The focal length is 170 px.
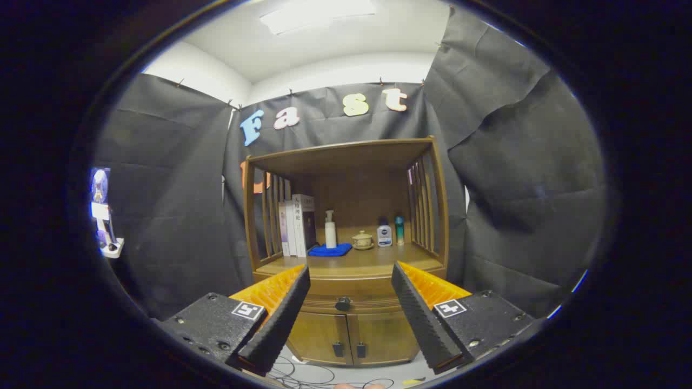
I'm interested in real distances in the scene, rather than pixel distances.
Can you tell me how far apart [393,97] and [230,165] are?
147.8 centimetres

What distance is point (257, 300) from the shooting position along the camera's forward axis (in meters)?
0.076

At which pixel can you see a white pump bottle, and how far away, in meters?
(330,229), 0.720 meters

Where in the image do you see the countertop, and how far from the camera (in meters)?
[373,262], 0.517 meters

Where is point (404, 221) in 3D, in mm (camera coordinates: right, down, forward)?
(233, 125, 732)

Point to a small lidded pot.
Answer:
(362, 240)

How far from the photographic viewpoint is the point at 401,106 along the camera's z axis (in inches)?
45.76

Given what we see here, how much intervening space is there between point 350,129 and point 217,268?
1.581 meters

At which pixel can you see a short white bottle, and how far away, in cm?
(384, 235), 70.3 cm

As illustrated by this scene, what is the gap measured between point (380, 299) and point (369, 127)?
119.3 centimetres

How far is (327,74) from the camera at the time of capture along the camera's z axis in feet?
5.076

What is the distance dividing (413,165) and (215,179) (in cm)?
138.0

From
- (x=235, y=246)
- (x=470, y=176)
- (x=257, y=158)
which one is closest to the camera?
(x=257, y=158)

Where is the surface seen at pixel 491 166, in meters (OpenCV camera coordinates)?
(0.696, -0.173, 0.637)

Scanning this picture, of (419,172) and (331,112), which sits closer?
(419,172)

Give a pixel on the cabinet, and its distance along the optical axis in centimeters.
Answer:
(348, 324), 36.5 centimeters

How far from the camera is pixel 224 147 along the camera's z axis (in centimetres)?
116.6

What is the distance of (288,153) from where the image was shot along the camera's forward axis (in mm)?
471

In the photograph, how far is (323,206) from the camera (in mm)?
779

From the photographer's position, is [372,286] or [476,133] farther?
[476,133]

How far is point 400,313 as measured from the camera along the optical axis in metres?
0.350

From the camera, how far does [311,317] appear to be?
374 mm
